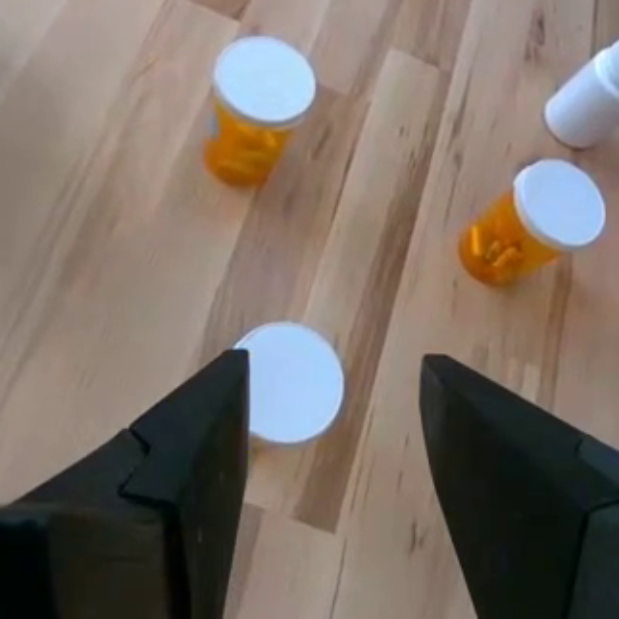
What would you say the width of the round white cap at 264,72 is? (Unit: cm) 4.4 cm
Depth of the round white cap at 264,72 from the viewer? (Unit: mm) 273 mm
